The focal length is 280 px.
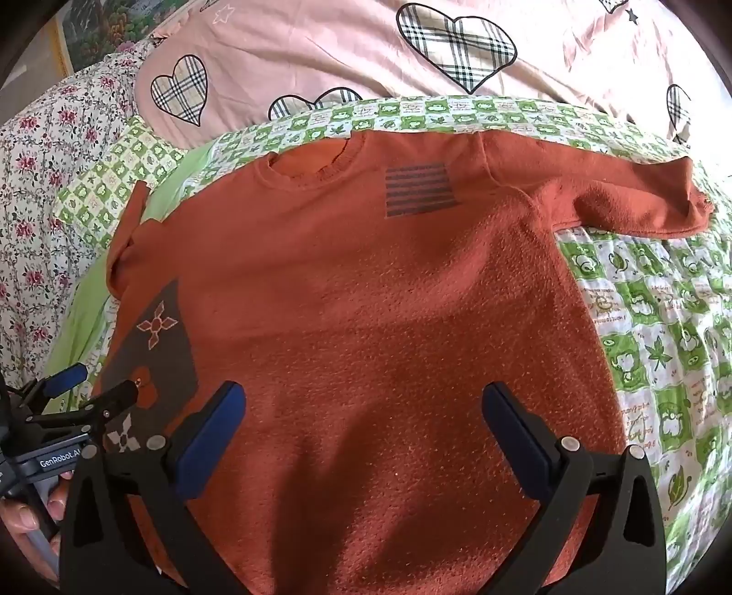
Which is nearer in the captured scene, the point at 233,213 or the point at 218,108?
the point at 233,213

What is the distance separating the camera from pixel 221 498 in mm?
128

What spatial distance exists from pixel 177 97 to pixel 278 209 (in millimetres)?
531

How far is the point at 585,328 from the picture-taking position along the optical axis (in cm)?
14.3

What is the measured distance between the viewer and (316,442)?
157 millimetres

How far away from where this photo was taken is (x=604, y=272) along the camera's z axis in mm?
168

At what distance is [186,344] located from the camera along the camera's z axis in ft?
0.737

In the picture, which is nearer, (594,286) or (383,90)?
(594,286)

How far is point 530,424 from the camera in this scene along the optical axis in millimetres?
72

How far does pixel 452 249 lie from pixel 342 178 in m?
0.190

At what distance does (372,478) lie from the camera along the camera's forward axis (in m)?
0.135

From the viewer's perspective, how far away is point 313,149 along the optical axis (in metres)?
0.356

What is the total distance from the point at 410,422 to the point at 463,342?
63 millimetres

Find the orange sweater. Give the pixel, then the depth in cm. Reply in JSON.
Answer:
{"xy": [366, 298], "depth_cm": 21.7}

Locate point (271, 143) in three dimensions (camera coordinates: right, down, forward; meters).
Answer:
(-0.167, -0.286, 0.433)

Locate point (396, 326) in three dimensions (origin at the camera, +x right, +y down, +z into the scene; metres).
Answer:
(0.024, 0.018, 0.200)

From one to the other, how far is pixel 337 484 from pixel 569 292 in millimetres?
199

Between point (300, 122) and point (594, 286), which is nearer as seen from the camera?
point (594, 286)
